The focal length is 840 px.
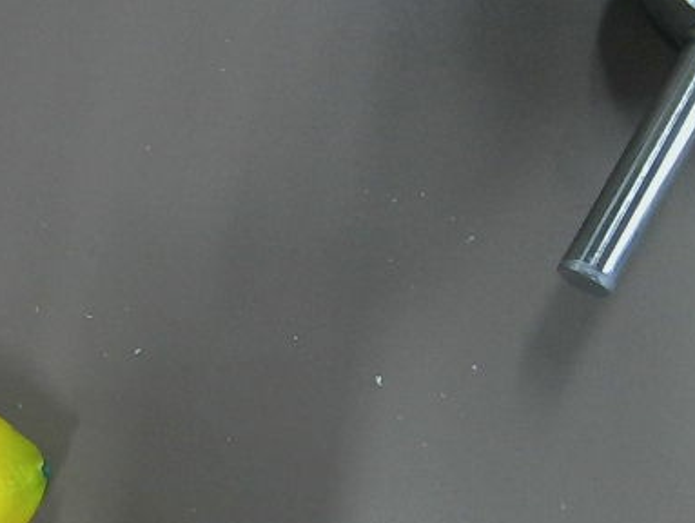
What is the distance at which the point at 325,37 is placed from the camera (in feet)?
1.118

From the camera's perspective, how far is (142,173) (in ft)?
1.113

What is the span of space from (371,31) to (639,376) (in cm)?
17.0

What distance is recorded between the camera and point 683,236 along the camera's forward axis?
1.084 ft

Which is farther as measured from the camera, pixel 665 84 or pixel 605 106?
pixel 605 106

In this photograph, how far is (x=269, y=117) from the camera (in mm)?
339

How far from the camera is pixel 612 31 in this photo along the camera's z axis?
0.337m

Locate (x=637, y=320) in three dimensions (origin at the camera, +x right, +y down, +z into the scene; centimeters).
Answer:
(11.0, 2.3, 32.9)

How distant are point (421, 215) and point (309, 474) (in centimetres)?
11.1

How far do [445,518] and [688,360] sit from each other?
0.110 metres

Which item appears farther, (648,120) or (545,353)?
(545,353)

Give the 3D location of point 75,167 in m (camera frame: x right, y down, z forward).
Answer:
(-0.113, -0.039, 0.340)

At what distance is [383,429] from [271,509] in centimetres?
5.4

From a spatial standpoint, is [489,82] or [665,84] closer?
[665,84]

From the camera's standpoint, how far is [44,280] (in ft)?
1.107

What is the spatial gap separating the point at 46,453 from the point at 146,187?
4.54 inches

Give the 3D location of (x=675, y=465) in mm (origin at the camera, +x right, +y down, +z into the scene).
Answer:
(123, 77, 325)

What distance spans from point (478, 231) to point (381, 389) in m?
0.072

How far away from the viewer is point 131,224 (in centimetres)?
33.8

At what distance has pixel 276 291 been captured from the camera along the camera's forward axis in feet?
1.096

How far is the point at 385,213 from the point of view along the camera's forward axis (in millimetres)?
335
